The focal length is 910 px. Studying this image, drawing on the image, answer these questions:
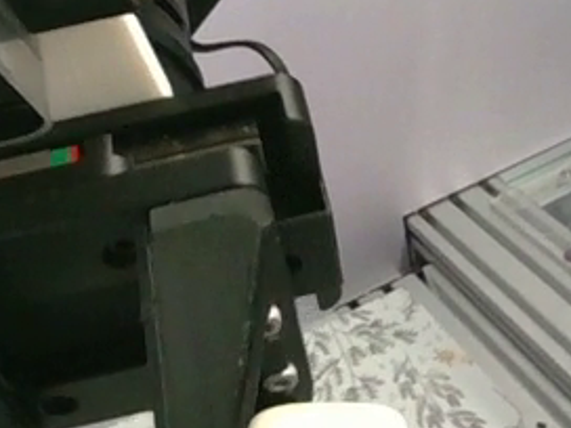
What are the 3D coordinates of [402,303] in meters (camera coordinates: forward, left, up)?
(0.682, -0.087, -0.066)

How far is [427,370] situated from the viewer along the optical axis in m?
0.623

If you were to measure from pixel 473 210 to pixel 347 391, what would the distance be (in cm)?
20.2

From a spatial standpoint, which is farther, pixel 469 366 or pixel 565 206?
pixel 565 206

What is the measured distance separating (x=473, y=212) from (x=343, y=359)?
17.9cm

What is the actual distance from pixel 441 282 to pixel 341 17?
0.217m

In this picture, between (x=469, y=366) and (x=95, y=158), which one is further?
(x=469, y=366)

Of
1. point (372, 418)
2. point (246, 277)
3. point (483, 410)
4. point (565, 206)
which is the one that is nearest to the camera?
point (372, 418)

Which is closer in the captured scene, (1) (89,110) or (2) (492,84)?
(1) (89,110)

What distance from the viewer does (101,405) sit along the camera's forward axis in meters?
0.195

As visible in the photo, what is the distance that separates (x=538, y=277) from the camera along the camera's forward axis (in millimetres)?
664

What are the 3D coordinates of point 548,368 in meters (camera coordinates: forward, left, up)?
(0.597, -0.173, -0.100)

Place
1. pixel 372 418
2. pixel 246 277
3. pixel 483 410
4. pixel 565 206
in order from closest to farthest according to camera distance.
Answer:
pixel 372 418 < pixel 246 277 < pixel 483 410 < pixel 565 206

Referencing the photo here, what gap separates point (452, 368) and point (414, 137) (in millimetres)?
193

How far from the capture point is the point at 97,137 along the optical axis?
16.2cm

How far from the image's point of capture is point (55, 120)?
16.2 centimetres

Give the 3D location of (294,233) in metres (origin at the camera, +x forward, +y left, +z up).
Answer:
(0.193, -0.002, -0.004)

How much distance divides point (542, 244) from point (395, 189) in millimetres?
123

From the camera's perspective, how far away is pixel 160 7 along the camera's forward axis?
209mm

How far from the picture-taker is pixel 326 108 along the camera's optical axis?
674 mm

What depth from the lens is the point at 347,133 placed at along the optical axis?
27.17 inches

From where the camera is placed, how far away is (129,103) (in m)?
0.162
